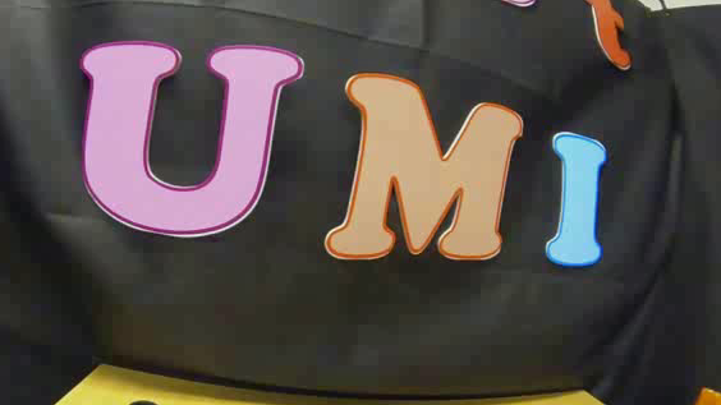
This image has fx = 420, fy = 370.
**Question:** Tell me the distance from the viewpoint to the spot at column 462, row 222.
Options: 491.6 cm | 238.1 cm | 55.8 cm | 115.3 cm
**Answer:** 55.8 cm

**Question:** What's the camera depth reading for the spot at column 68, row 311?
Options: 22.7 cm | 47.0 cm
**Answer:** 47.0 cm

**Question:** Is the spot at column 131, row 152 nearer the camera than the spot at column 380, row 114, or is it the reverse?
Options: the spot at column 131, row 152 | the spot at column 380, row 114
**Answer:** the spot at column 131, row 152

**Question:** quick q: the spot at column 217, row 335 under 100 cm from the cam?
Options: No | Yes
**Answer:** Yes

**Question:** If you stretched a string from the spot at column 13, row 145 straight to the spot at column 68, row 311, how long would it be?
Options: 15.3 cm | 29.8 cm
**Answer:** 29.8 cm

